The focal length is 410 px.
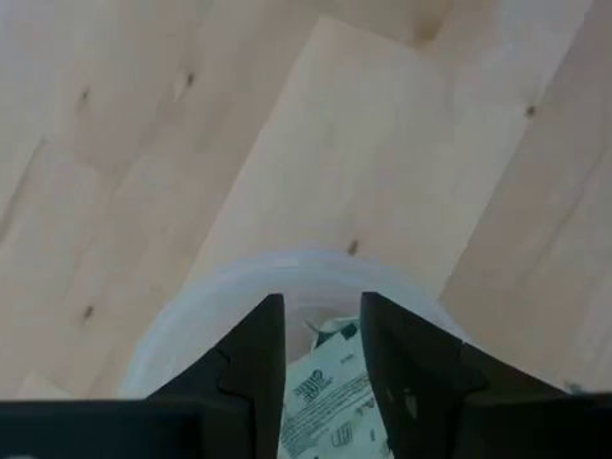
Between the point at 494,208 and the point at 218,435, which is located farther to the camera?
the point at 494,208

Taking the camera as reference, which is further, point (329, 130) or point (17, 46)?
point (17, 46)

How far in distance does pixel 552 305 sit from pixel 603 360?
0.03 meters

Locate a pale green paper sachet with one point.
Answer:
[325,398]

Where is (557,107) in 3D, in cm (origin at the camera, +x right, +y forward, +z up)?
(9.6, 16.3, 4.7)

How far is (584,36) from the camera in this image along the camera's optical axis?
0.17m

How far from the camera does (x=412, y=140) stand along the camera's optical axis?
0.552 ft

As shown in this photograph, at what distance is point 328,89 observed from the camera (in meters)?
0.17

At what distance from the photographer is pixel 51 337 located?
17.7 centimetres

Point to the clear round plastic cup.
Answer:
[204,306]

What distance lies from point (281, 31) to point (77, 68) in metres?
0.10

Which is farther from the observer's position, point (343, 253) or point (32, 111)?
point (32, 111)

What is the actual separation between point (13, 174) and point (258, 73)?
12.5 centimetres

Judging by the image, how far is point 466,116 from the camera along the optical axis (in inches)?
6.57

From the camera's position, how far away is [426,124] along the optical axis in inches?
6.62

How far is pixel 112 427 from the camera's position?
0.03m

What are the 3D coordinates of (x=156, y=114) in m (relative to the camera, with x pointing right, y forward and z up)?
(-0.067, 0.181, 0.052)

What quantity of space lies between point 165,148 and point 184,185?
19 mm

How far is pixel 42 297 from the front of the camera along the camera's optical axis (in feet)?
0.59
